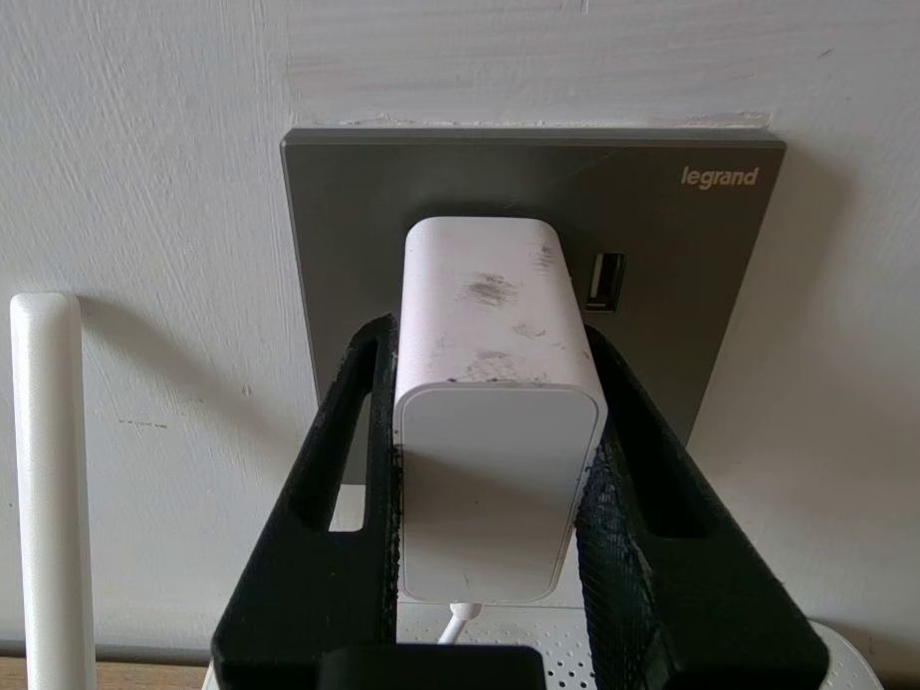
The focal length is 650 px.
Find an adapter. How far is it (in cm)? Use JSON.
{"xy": [494, 417], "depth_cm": 9.2}
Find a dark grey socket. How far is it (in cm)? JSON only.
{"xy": [682, 299], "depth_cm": 13.0}
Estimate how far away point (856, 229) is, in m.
0.12
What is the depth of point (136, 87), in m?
0.12
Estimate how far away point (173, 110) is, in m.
0.12
